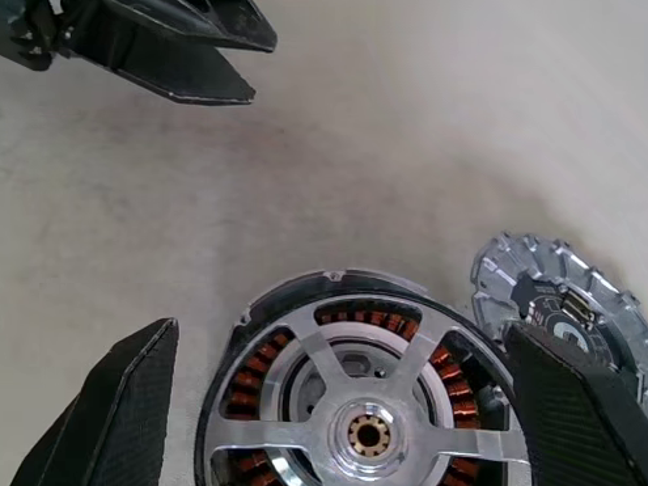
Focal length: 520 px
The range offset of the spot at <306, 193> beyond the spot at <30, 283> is 48 millimetres.
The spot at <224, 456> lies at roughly 128 millimetres from the camera.
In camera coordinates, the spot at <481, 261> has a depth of 186 millimetres.
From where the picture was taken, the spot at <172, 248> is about 190 millimetres away.
